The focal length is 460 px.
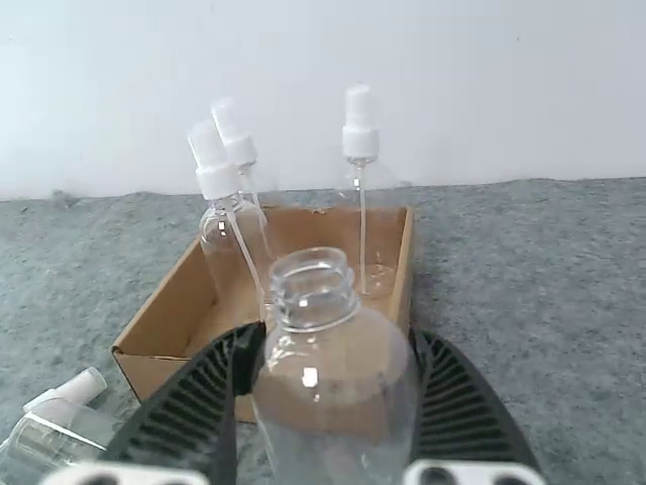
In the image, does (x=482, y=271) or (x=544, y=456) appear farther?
(x=482, y=271)

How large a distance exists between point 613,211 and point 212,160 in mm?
302

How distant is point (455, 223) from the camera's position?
37.0cm

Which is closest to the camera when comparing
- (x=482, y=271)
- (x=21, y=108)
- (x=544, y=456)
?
(x=544, y=456)

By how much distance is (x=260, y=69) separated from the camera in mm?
412

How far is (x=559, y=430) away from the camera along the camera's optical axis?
0.219 m

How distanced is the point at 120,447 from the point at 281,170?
405 millimetres

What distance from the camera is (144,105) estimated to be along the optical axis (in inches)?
18.08

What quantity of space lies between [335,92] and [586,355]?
28.5cm

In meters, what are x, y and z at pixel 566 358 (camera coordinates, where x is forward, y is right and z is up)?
(0.251, 0.135, -0.064)

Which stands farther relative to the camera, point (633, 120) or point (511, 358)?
point (633, 120)

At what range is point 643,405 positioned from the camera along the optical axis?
0.729 ft

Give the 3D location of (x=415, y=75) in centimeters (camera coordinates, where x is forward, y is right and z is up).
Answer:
(39.1, 8.2, 14.1)

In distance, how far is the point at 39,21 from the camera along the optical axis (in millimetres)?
432

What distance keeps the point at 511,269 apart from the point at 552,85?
0.548 ft

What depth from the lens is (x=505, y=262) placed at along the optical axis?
0.322m

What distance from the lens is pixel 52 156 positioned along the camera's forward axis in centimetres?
52.3

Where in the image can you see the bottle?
[325, 374]
